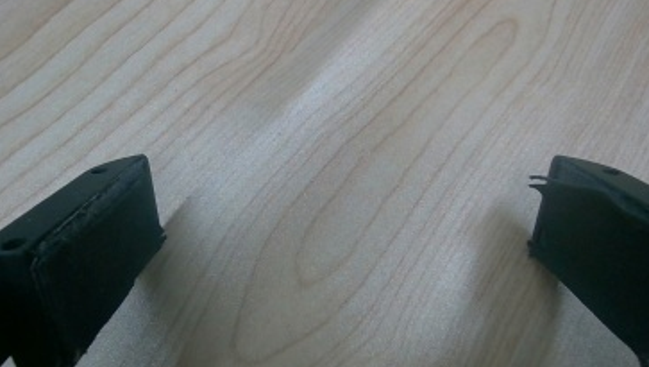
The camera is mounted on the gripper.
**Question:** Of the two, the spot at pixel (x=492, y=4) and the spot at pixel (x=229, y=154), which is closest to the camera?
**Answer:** Should be the spot at pixel (x=229, y=154).

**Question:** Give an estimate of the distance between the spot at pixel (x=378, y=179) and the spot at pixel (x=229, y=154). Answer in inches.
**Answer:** Close to 1.6 inches.

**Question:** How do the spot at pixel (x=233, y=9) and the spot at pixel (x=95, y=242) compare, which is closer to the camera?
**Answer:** The spot at pixel (x=95, y=242) is closer.

